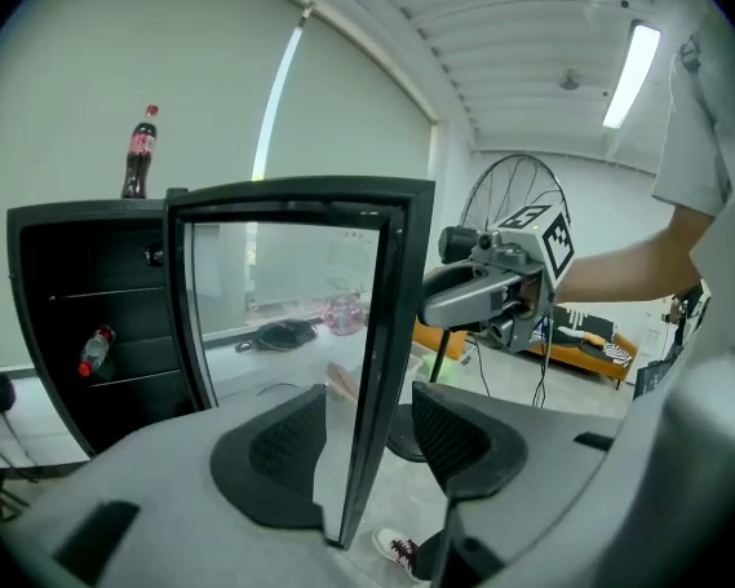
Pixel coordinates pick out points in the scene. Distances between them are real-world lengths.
The estimated distance from point <526, 328> to point <477, 368> is 74 in.
The estimated distance from point <531, 327> to point <255, 149> is 46 in.
The estimated distance from point <341, 110> to point <456, 150> is 65 in.
Weighing point <394, 131> against point <456, 150> for camera distance, the nearer is point <394, 131>.
The distance from the camera to point <526, 328> is 7 in.
Measured from the camera, point <341, 110> is 38 in away.
